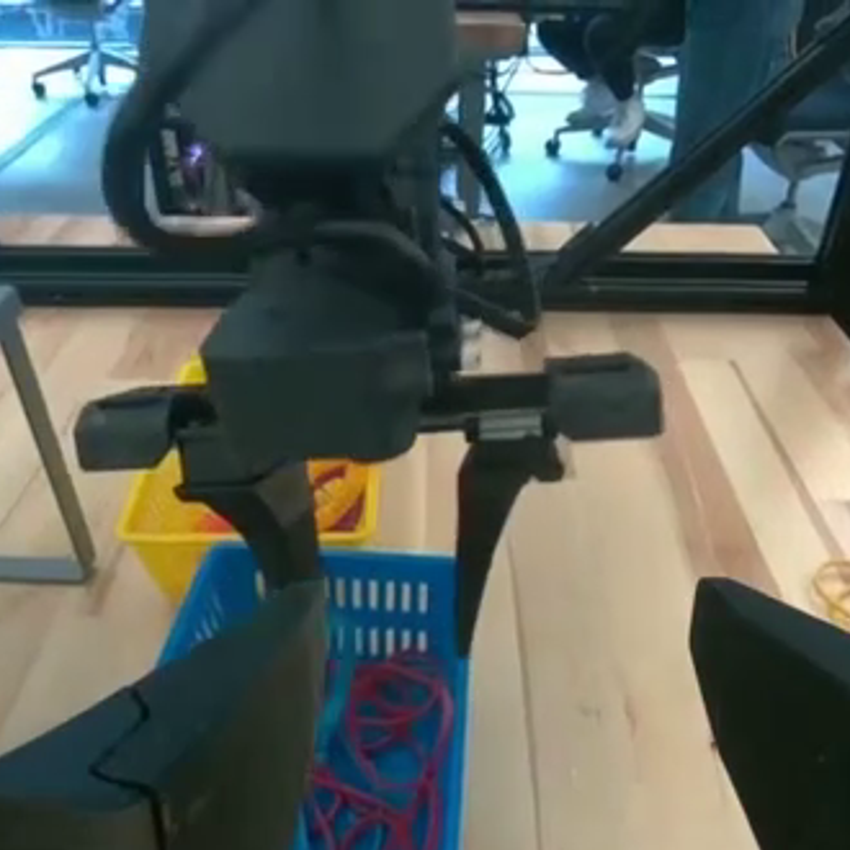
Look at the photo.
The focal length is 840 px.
The left-right offset of the yellow basket located at [160, 526] with respect to the end effector is 5.7 inches left.
The blue basket located at [390, 588] is positioned to the gripper's left.
The blue basket located at [390, 588] lies ahead of the gripper tips, along the gripper axis, by 8.7 inches.
